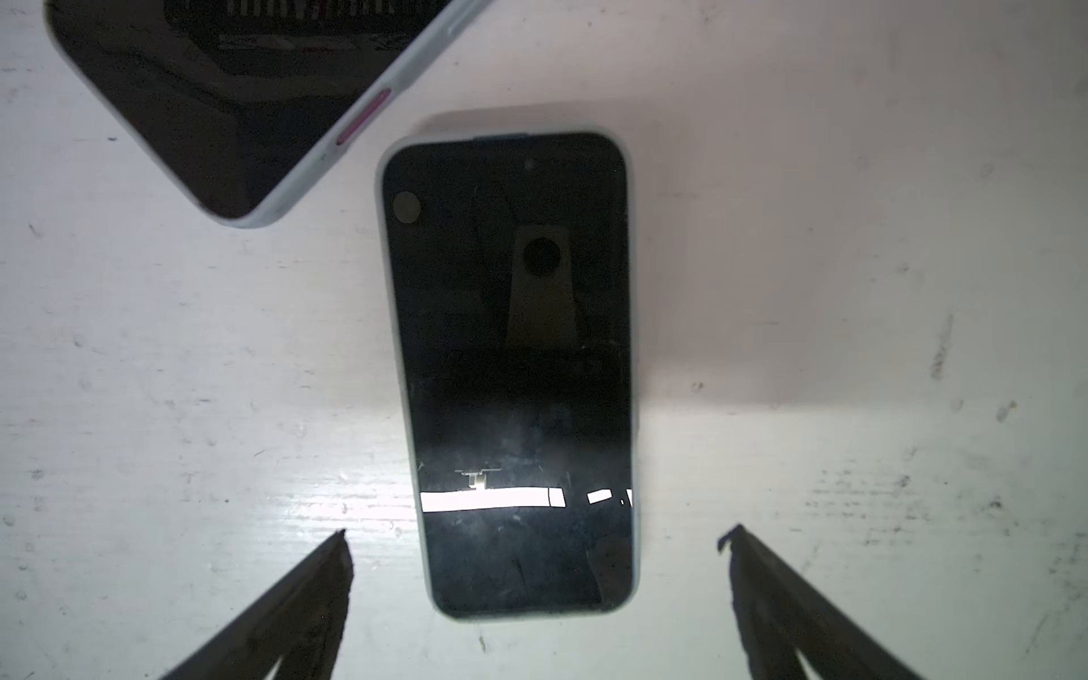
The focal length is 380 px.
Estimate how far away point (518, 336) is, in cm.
11.8
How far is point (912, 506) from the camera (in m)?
0.14
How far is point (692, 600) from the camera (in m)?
0.14
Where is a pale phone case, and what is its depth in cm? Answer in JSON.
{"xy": [392, 295], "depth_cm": 11.6}
